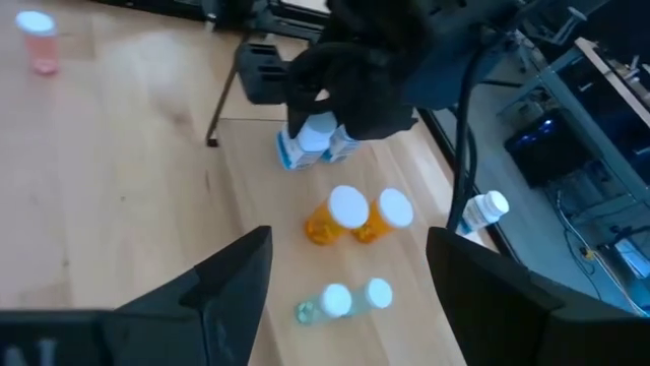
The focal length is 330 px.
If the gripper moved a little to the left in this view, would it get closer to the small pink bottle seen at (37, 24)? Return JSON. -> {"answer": "yes"}
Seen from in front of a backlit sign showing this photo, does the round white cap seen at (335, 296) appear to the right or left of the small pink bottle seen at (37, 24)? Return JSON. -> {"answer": "right"}
